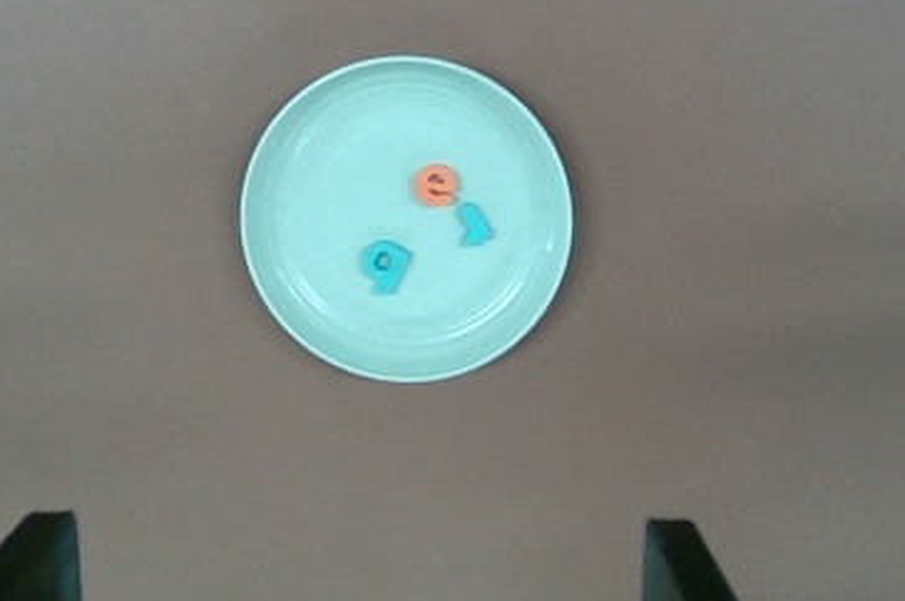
Question: The green plate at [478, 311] sideways from the fingers: how far in centimeters?
Answer: 4.3 centimetres right

Question: Looking at this photo, what's the depth of the green plate in centimeters?
Answer: 59.8 centimetres

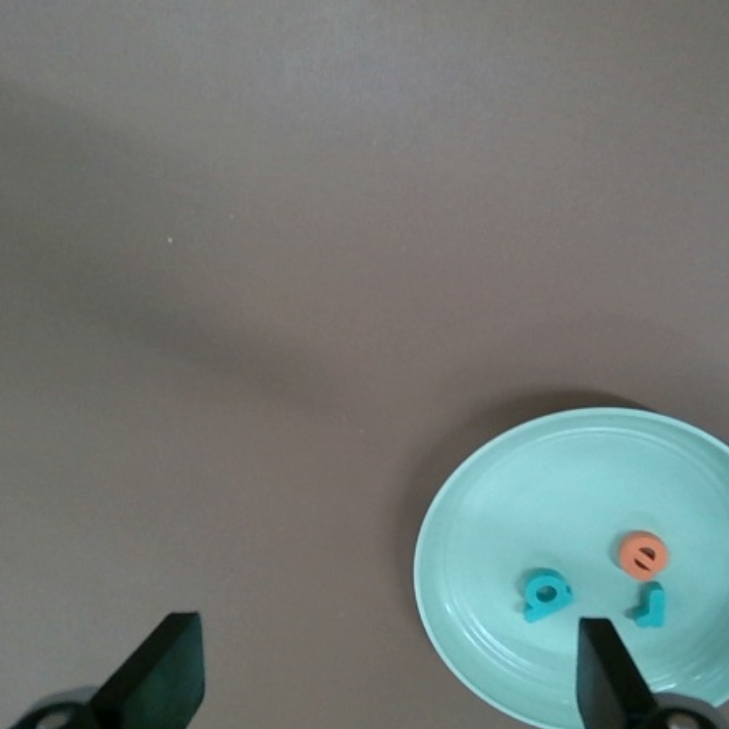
Question: The green plate at [566, 495] sideways from the fingers: how far in centimeters?
Answer: 8.3 centimetres right

Question: Looking at this photo, what's the depth of the green plate at [566, 495] in centimeters?
Answer: 34.8 centimetres

